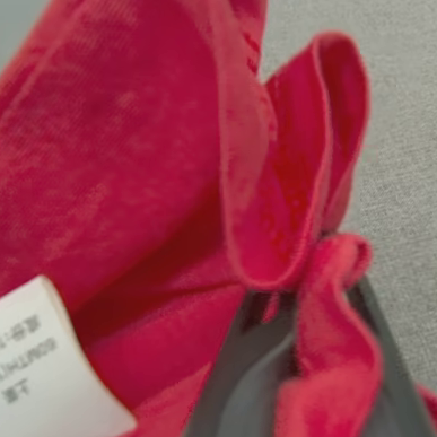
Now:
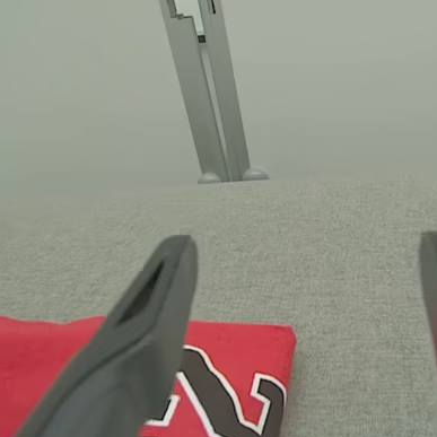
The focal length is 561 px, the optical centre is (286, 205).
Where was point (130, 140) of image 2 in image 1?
out of view
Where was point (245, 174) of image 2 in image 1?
out of view
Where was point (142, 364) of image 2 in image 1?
on the gripper
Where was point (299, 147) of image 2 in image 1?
out of view
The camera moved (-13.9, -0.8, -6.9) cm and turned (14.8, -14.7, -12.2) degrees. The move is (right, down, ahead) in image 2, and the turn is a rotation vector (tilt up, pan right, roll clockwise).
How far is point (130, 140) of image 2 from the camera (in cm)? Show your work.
Same point in image 1: out of view, so can't triangulate
Depth ≈ 84.3 cm
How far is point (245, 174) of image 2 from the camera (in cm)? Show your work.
Same point in image 1: out of view, so can't triangulate
Depth ≈ 85.7 cm
